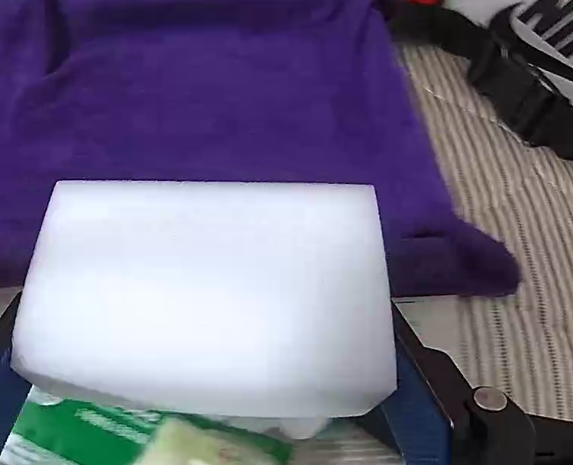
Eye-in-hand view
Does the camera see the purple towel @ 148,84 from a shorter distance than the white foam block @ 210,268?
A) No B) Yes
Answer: A)
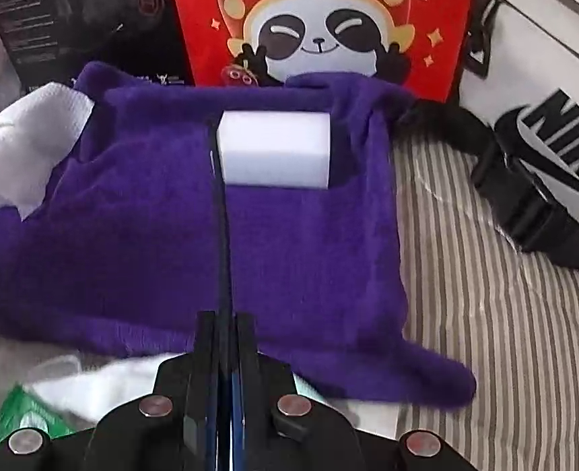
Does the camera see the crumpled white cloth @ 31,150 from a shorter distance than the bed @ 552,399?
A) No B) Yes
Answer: A)
